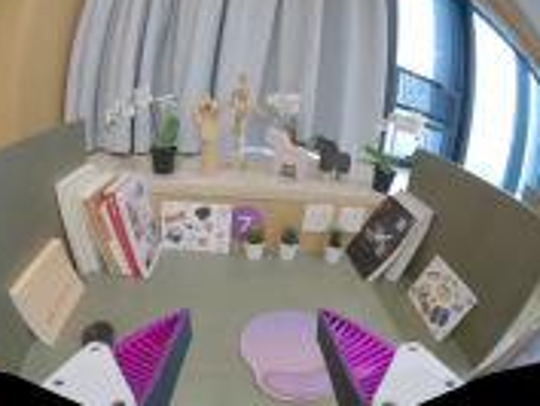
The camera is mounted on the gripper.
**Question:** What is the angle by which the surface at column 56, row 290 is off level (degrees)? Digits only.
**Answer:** 78

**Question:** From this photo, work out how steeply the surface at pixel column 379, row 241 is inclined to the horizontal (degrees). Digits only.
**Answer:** 64

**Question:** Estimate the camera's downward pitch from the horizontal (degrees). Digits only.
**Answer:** 23

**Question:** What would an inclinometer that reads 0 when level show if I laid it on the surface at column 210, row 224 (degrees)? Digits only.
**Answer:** 79

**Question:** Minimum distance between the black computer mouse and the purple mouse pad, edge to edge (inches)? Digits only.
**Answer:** 10.6

